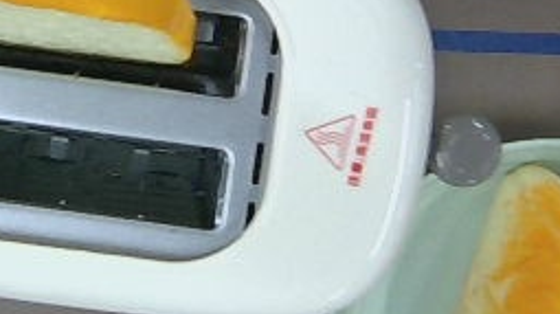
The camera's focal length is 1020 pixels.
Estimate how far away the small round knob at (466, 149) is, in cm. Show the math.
Real size: about 2.2 cm
Endpoints: (466, 117), (466, 185)
Size in the image = 185 - 117 = 68 px
Distance = focal length * real size / size in the image = 1020 * 2.2 / 68 = 33.0 cm
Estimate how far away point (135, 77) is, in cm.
32.8
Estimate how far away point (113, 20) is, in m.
0.248
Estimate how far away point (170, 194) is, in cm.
34.3
